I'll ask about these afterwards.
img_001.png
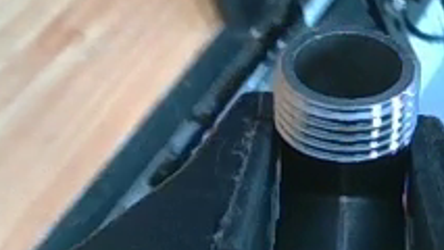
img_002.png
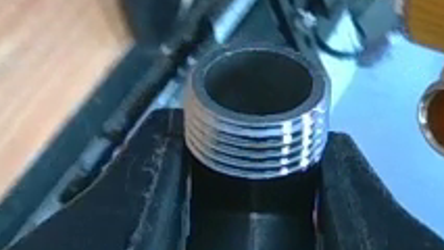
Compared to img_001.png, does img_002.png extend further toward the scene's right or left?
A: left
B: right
B
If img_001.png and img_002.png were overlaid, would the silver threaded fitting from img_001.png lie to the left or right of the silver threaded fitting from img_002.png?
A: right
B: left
A
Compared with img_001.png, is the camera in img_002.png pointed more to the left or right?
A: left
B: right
B
